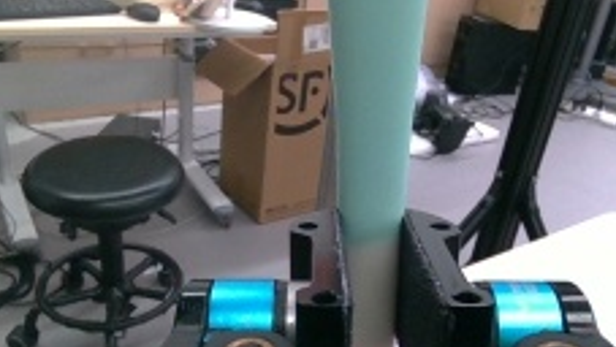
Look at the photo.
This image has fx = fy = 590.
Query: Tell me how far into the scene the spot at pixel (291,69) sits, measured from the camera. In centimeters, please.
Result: Around 172.8 cm.
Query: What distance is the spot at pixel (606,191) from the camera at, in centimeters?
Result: Around 246.4 cm.
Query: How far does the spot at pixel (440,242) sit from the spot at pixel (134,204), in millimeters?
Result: Around 1095 mm.
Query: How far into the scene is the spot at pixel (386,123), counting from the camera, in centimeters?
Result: Around 8.7 cm.
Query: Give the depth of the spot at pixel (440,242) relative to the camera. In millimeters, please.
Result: Around 92 mm.
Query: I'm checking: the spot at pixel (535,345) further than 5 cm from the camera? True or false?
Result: True.
